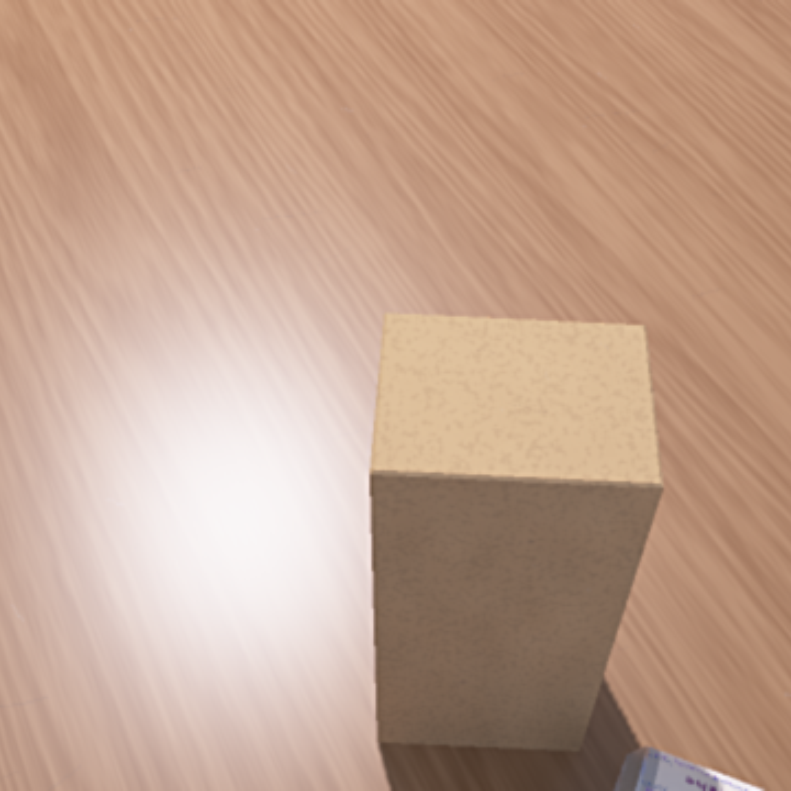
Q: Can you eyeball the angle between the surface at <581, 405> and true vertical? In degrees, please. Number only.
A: 90
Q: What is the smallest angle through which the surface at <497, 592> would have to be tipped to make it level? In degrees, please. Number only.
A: 90
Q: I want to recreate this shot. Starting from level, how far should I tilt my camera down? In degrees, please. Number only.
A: 51
